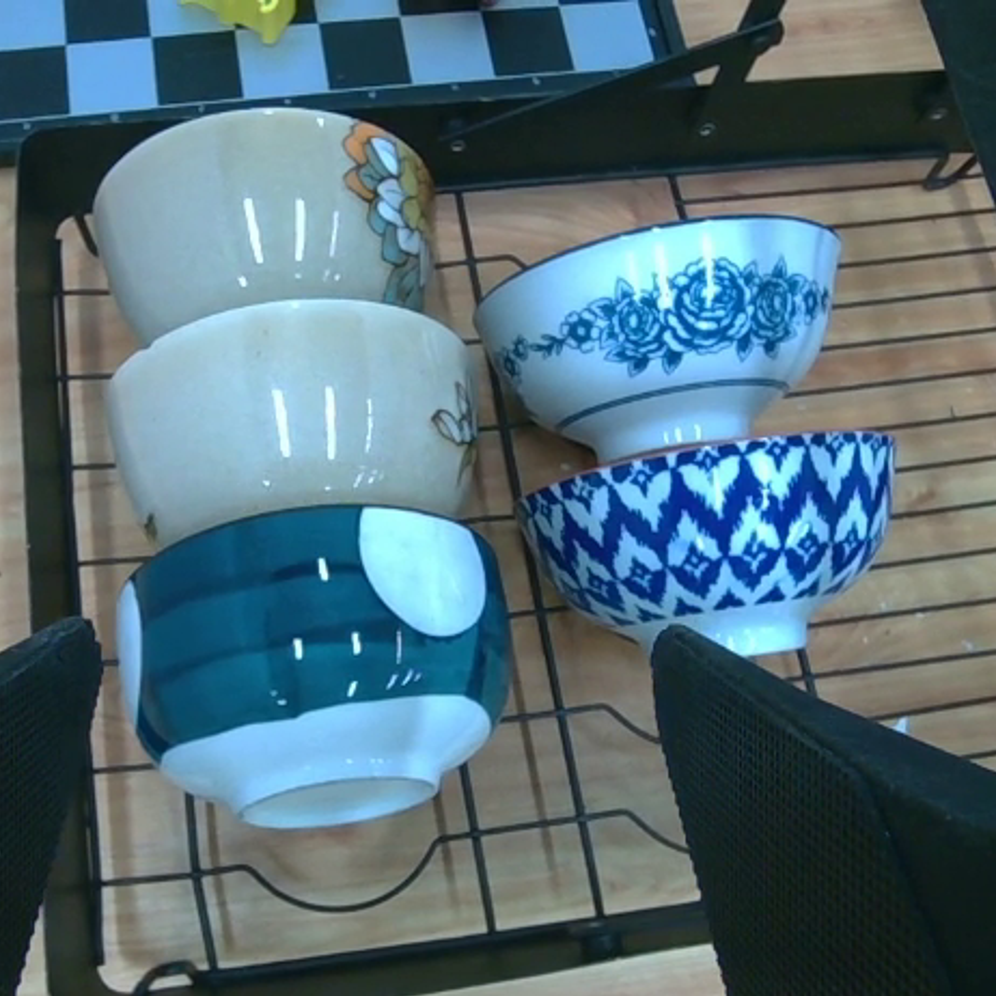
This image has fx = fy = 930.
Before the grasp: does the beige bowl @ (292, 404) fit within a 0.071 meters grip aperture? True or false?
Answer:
True.
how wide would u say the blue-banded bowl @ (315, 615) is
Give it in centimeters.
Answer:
10.3 centimeters.
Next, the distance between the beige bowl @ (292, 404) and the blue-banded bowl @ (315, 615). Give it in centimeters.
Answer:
5.7 centimeters.
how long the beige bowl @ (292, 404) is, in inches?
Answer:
4.1 inches.
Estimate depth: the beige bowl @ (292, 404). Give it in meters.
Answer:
0.243 meters.
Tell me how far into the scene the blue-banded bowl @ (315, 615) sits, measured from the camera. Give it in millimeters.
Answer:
225 millimeters.
